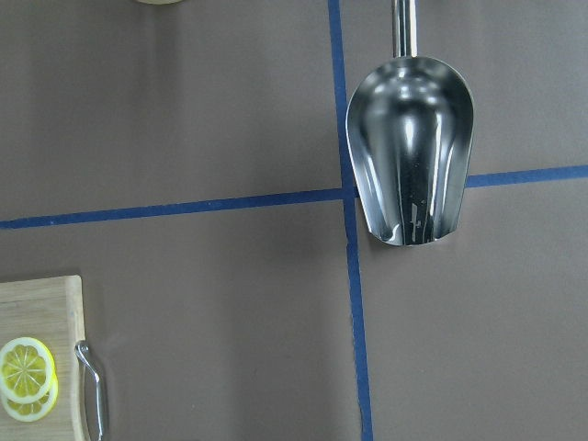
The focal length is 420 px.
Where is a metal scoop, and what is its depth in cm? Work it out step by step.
Pixel: (411, 107)
Opposite edges: (346, 122), (472, 122)
Apparent size = 472 - 346 = 126 px
Real size ≈ 9.6 cm
Depth = focal length · real size / apparent size = 420 · 9.6 / 126 = 32.0 cm
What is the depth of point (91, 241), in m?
0.41
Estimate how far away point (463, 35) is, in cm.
36.9
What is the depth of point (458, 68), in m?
0.37
